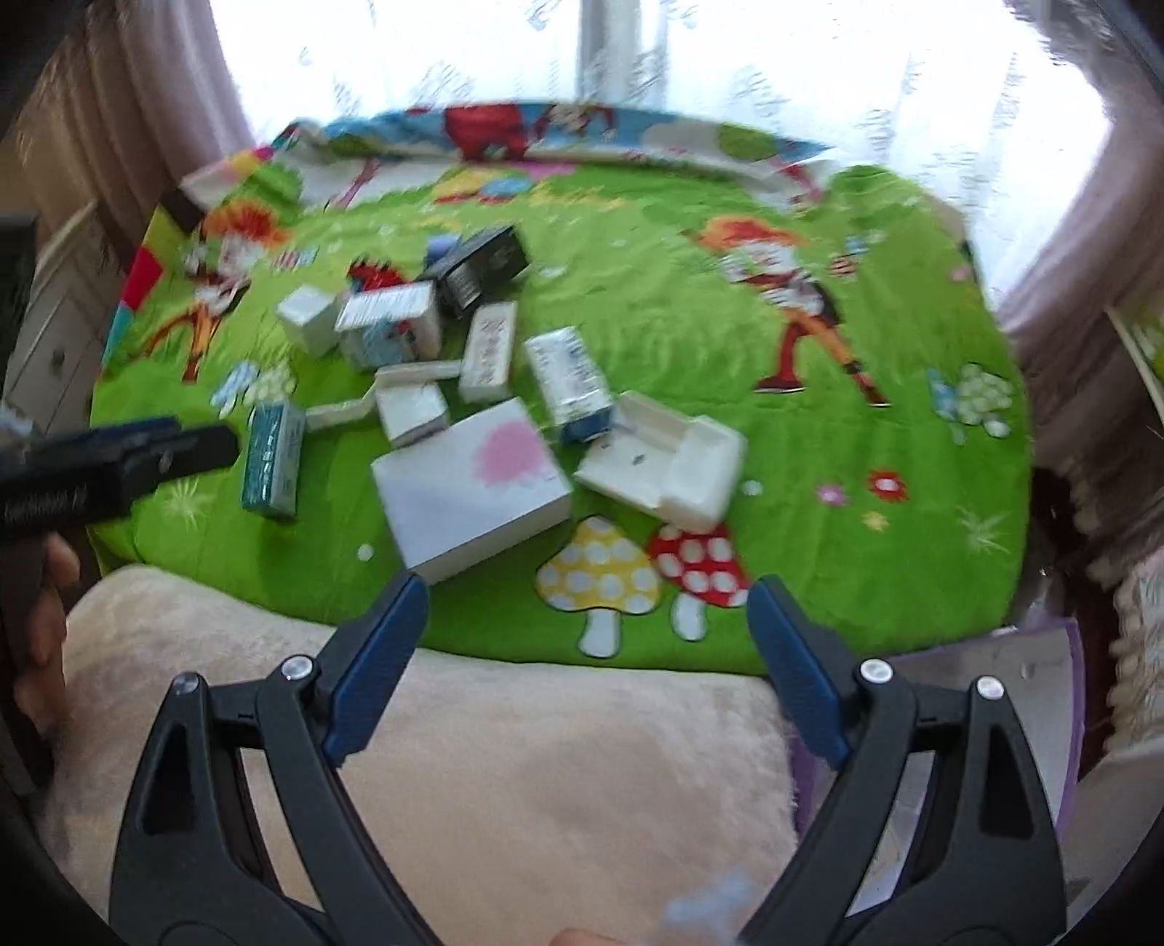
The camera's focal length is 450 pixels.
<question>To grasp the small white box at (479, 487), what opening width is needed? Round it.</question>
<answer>A grasp on the small white box at (479, 487) requires a jaw opening of about 0.09 m.</answer>
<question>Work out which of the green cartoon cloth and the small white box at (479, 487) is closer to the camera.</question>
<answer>Of the green cartoon cloth and the small white box at (479, 487), the lower depth value goes to the small white box.</answer>
